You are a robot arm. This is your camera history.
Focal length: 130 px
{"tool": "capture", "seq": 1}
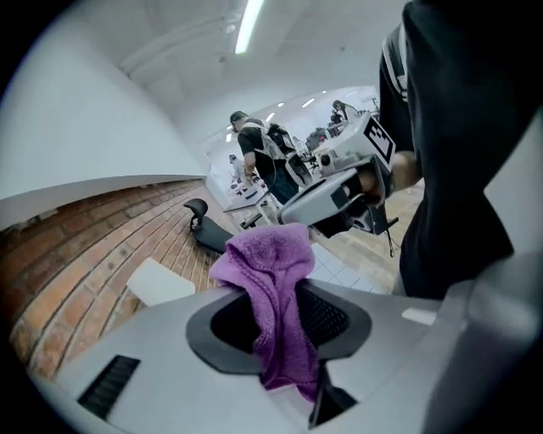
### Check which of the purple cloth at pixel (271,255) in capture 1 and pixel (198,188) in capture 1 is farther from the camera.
pixel (198,188) in capture 1

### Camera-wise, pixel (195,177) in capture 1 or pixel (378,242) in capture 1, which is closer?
pixel (378,242) in capture 1

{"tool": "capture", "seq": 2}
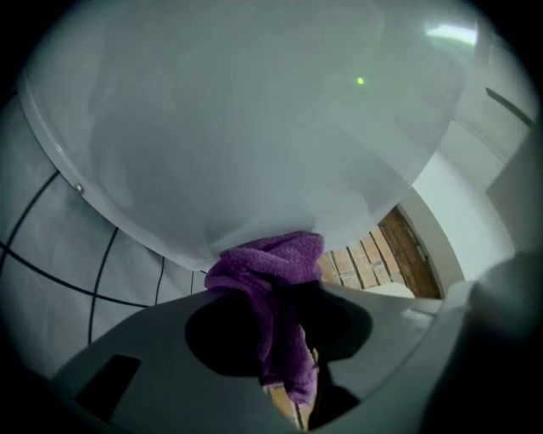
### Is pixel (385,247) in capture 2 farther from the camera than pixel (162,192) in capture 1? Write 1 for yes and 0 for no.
0

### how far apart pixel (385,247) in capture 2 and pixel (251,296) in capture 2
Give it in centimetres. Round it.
around 50 centimeters

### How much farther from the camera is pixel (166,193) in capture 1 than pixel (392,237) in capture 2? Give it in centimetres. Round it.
46 centimeters

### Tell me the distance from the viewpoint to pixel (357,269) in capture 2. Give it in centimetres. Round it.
around 32 centimeters

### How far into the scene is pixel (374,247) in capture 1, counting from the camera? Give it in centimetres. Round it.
around 110 centimeters

